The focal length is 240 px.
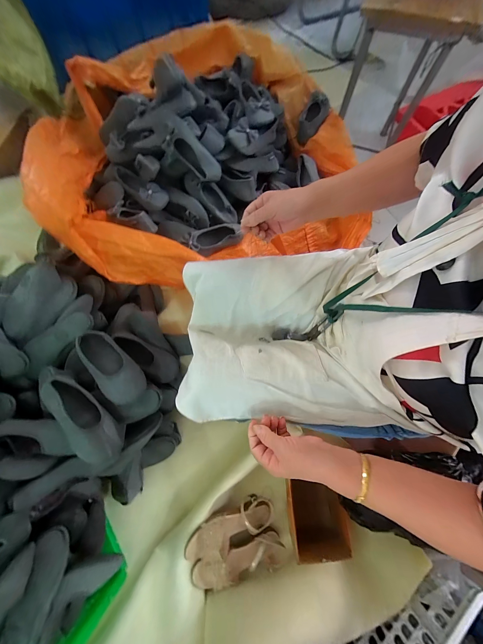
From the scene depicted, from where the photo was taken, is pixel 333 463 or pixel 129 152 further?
pixel 129 152

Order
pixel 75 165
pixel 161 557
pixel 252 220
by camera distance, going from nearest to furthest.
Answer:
pixel 252 220
pixel 161 557
pixel 75 165

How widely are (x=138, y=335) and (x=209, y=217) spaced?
0.50 metres

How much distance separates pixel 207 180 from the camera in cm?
83.7

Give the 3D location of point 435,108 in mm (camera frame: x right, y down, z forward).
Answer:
(913, -1008, 1127)

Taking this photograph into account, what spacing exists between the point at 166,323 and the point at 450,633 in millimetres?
1025

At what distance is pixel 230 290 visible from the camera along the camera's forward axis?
459 mm

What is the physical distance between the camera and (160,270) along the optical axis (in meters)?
0.72

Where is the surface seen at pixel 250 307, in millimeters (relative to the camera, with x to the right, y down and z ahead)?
(18, -29, 476)

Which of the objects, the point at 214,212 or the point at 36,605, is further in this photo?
the point at 214,212

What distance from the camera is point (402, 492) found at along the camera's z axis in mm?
303

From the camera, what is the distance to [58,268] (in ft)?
2.41

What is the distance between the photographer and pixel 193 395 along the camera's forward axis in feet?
1.36

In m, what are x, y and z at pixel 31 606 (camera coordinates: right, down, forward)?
(-0.414, 0.560, 0.470)

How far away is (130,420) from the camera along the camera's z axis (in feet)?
2.04

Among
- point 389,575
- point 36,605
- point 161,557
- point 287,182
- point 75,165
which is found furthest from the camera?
point 287,182

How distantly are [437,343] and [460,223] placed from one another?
0.330 feet

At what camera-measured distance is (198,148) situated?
80.8cm

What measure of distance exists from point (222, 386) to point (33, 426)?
0.53 m

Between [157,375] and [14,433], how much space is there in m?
0.34

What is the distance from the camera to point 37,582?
482 millimetres

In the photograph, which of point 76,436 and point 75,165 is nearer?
point 76,436

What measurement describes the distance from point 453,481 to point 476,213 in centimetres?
33.3
